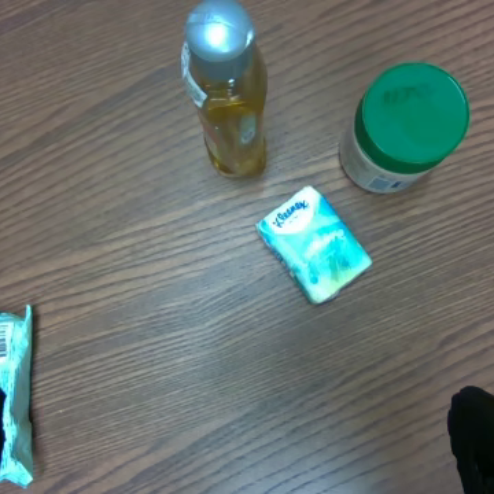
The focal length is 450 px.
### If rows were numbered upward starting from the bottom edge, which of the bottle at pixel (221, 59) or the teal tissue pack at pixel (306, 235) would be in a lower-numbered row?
The teal tissue pack

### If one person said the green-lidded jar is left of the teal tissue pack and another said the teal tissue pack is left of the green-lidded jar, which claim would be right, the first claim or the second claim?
The second claim

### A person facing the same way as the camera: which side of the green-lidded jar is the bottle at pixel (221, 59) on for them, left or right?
Left

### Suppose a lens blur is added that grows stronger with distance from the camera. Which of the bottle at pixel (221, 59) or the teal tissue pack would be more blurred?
The teal tissue pack

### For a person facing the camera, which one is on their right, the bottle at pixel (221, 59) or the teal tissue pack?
The bottle

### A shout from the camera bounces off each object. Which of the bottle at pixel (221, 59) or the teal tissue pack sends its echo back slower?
The teal tissue pack

